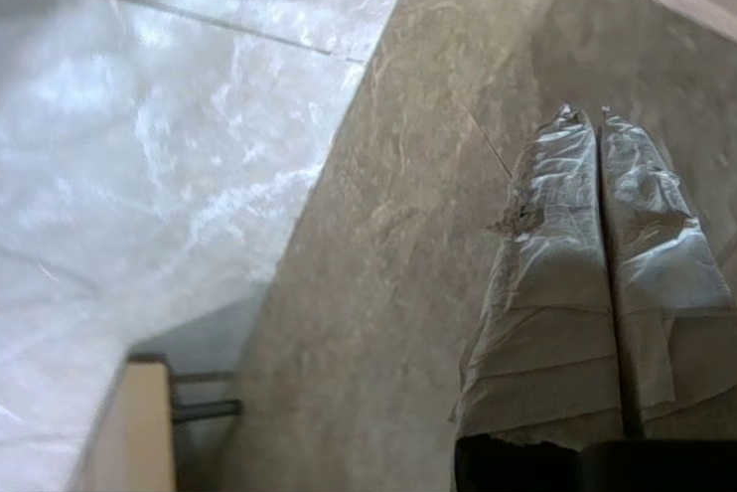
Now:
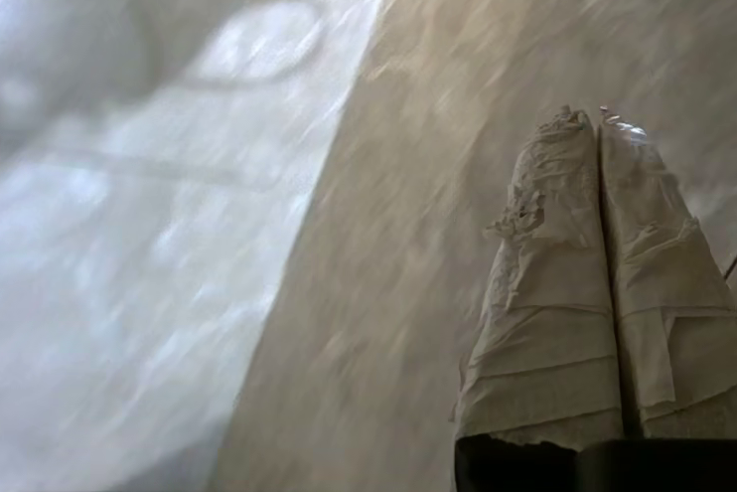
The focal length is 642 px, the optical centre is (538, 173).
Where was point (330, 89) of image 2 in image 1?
out of view
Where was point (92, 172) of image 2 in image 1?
[159, 13]
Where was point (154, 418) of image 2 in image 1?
[201, 271]
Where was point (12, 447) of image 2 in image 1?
[72, 279]
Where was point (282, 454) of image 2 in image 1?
[322, 314]
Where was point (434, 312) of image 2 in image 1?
[489, 180]
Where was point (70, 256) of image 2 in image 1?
[131, 99]
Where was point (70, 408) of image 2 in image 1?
[125, 249]
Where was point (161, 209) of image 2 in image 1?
[220, 62]
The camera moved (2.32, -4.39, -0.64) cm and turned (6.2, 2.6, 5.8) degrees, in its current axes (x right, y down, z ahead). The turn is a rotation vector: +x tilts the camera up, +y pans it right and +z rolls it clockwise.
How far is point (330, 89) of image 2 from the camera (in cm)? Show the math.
In image 1: out of view, so can't triangulate
Depth by eye ~ 67.9 cm
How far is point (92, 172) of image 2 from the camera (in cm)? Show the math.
In image 1: (159, 13)
Lens distortion: small
Without the rotation = (159, 13) rotated by (-6.2, -2.6, -5.8) degrees = (115, 122)
Shift in y = 122 - 172 = -50 px
Pixels from centre = 122 - 173 = -51 px
Depth = (focal length * move down - pixels from centre * move ahead) / shift = (642 * (-4.39) - (-51) * (-0.64)) / (-50) = (-2818.38 - 32.64) / (-50) = -2851.02 / (-50) = 57.0 cm
